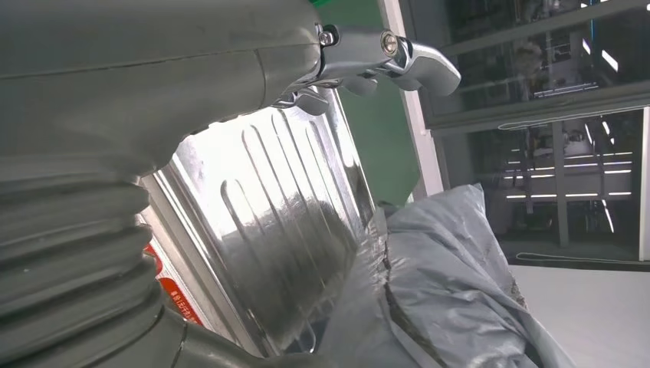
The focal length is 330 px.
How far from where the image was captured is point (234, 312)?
24.5 centimetres

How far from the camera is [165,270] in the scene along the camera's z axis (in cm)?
21.5

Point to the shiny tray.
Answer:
[268,223]

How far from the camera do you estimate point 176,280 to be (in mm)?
220

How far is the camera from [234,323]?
0.811ft

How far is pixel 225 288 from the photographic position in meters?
0.24

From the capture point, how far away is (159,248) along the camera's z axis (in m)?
0.21

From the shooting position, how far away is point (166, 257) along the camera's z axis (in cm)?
21.5

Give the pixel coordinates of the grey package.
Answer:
(451, 275)
